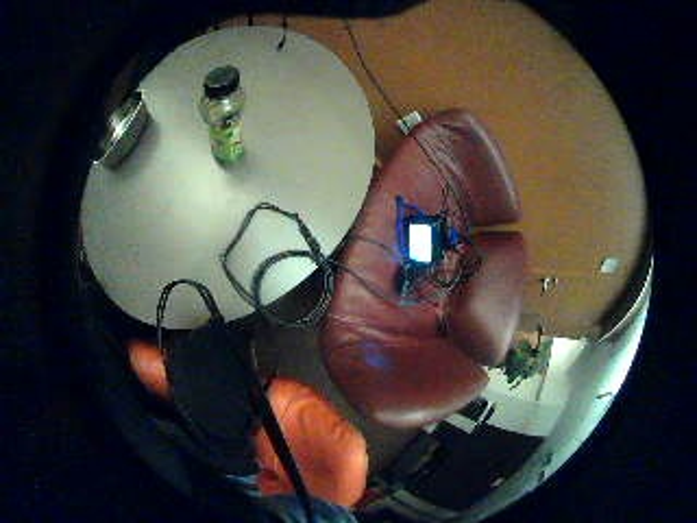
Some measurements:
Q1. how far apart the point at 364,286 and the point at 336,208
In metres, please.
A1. 0.204

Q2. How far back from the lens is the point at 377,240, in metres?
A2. 0.442

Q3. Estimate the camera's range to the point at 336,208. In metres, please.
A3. 0.382

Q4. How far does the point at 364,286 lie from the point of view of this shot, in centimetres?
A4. 40.4

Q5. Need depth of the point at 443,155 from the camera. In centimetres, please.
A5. 50.9

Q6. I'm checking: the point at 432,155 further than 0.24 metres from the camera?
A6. yes

